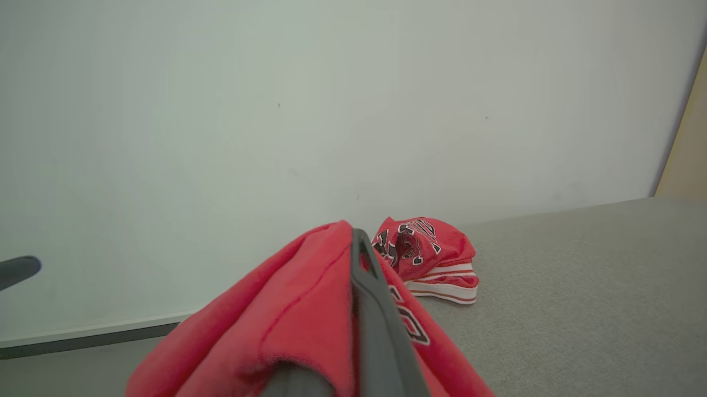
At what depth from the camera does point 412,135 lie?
69.3 cm

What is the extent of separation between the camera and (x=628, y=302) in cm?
29.5

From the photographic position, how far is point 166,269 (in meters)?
0.69

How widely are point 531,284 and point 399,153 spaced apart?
46.2cm

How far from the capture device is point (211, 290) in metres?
0.74

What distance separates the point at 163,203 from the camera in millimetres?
624

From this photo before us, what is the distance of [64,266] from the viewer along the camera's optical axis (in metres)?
0.62

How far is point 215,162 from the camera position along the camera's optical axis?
617 millimetres

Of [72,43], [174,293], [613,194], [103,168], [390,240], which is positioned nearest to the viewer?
[390,240]

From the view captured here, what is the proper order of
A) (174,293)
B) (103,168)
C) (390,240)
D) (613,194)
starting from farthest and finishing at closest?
(613,194)
(174,293)
(103,168)
(390,240)

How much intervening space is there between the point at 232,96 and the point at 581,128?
976 millimetres

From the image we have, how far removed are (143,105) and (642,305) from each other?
875 mm

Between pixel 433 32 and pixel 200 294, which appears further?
pixel 200 294

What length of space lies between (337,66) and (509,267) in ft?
1.75

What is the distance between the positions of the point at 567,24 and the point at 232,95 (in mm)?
852

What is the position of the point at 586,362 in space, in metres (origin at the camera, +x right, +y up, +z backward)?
(0.219, -0.132, -0.239)

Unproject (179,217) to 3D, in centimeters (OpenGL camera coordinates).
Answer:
(-41.6, 1.0, -64.5)

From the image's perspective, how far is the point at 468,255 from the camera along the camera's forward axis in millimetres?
327

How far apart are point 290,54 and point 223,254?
0.51 metres

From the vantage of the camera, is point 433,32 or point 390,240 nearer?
point 390,240

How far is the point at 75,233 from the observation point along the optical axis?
60.1 centimetres

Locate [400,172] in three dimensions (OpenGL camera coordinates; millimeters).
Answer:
(131, 132, -729)

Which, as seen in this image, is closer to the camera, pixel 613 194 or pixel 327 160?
pixel 327 160
